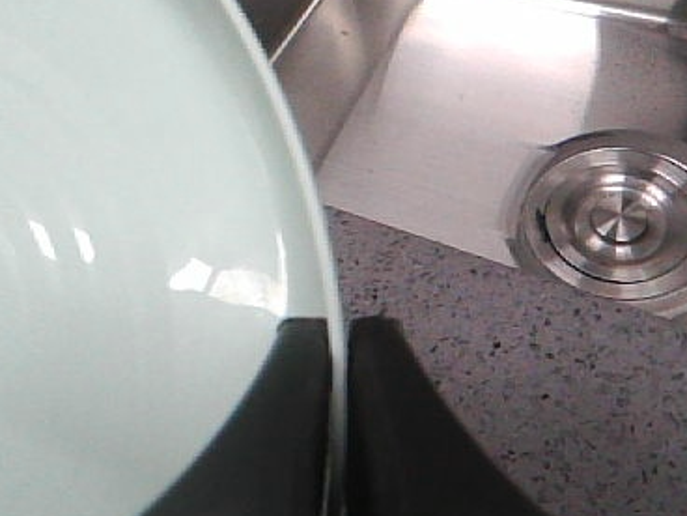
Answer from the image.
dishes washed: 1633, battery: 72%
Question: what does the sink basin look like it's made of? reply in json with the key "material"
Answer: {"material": "metal"}

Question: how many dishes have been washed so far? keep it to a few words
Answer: 1633 dishes

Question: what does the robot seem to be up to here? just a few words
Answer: handling a plate by the sink

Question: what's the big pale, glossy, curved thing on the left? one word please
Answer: plate

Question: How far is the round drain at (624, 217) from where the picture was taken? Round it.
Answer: 0.58 m

